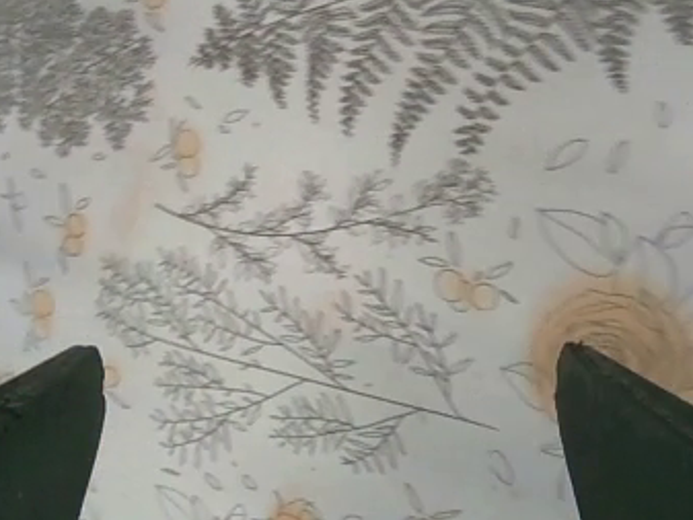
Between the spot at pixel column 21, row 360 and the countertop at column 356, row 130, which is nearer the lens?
the countertop at column 356, row 130
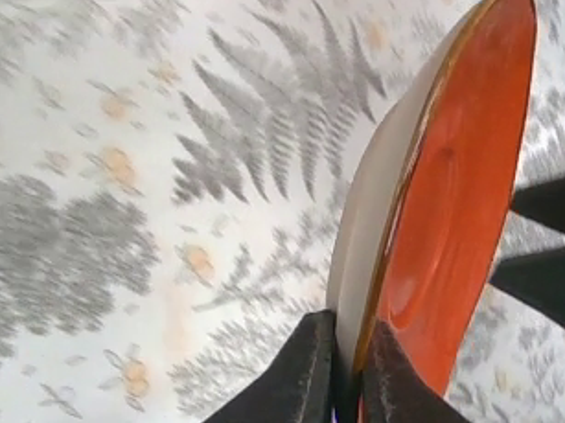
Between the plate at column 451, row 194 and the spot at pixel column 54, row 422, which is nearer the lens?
the plate at column 451, row 194
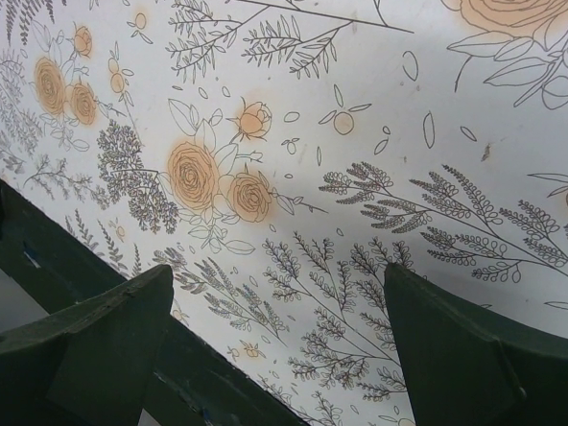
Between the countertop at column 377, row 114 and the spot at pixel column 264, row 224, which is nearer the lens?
the countertop at column 377, row 114
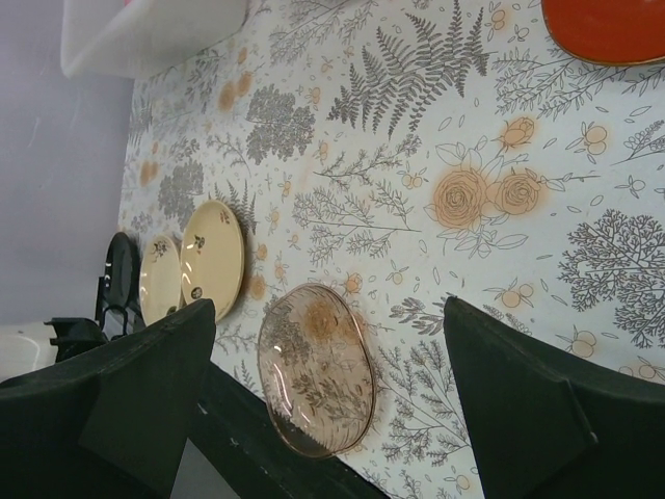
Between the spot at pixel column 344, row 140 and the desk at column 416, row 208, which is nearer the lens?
the desk at column 416, row 208
